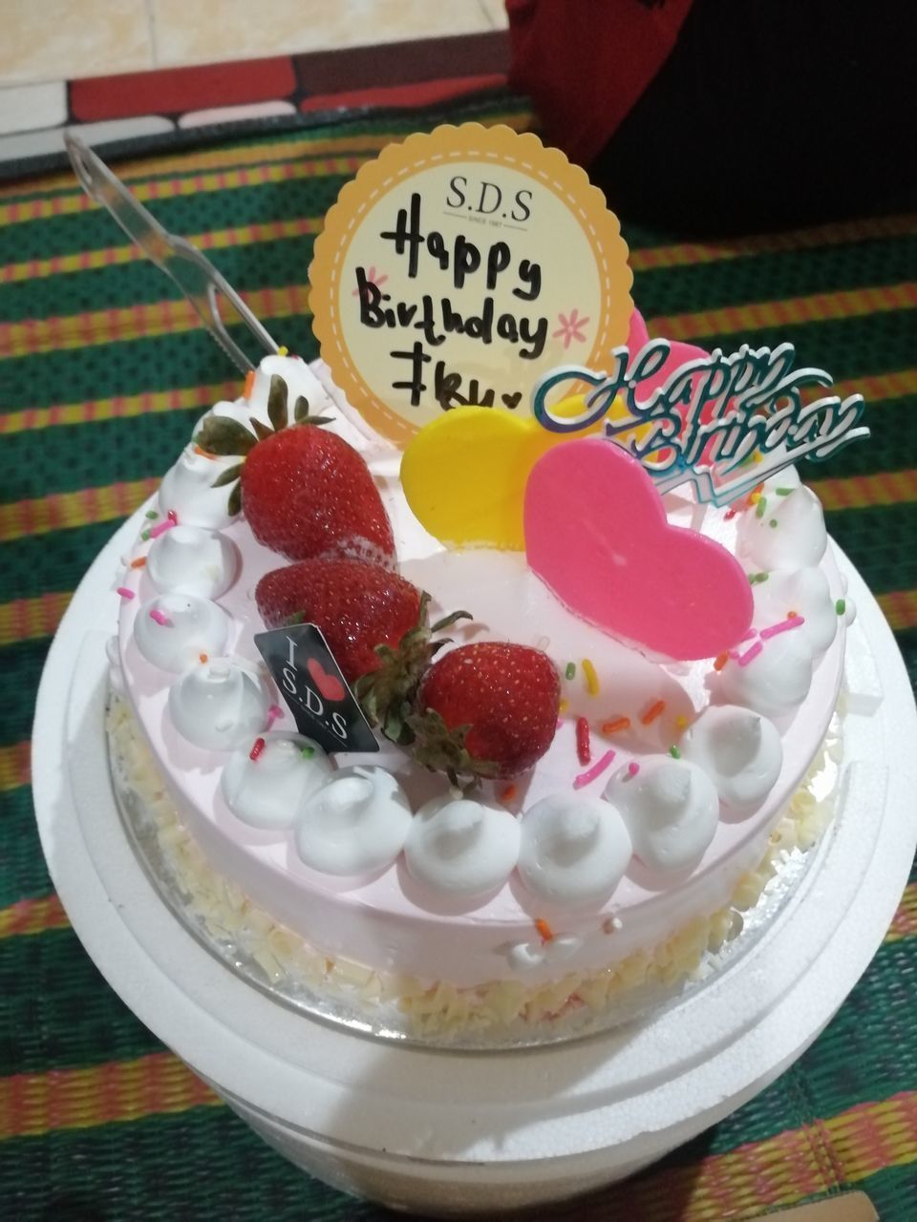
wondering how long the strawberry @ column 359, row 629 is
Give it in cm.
I'd say 4.3cm.
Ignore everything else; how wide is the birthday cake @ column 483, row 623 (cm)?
19.1cm, roughly.
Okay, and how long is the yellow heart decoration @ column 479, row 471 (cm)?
Roughly 6.2cm.
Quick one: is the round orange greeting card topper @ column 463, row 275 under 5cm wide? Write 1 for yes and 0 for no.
0
